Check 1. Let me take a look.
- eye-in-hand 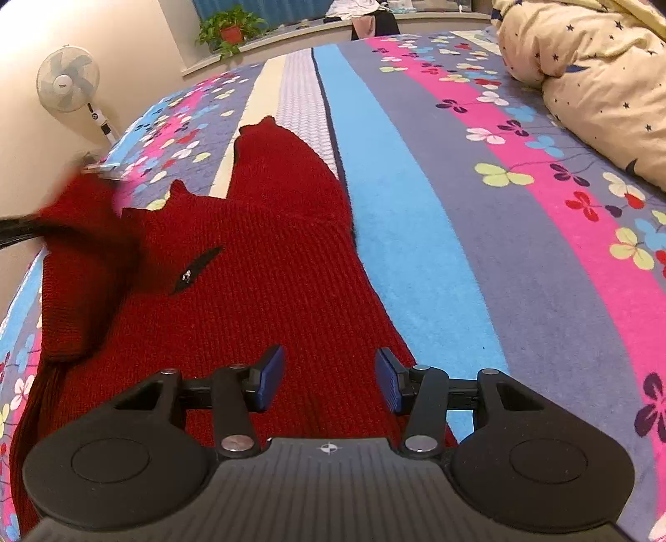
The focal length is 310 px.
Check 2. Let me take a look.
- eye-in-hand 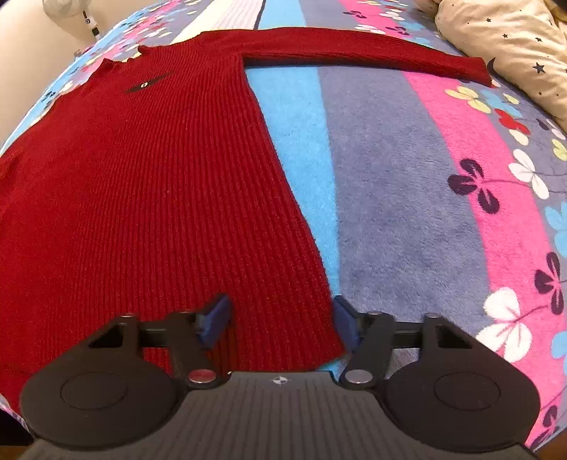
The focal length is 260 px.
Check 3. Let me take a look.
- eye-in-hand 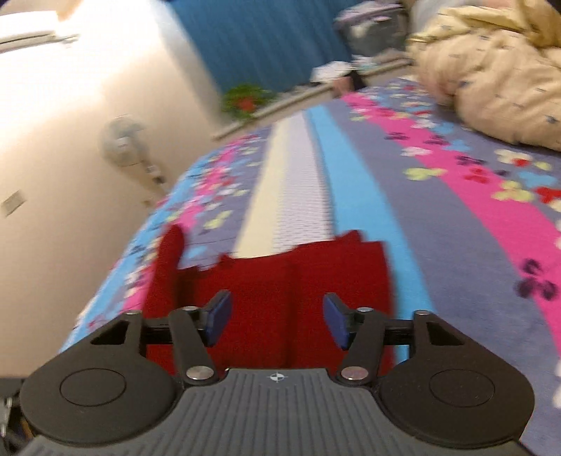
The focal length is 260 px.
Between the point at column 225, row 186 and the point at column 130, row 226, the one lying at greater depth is the point at column 130, row 226.
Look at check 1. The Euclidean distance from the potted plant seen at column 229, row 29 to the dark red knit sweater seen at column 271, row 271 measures 196.4 cm.
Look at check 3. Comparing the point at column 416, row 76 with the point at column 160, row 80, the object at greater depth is the point at column 160, row 80.
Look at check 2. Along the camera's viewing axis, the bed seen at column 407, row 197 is 19.4 cm out.
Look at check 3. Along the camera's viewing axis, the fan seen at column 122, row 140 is 169.1 cm out.
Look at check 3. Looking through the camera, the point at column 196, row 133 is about 199.7 cm away.
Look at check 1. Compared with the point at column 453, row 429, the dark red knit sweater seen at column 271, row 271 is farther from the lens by 10.1 cm.
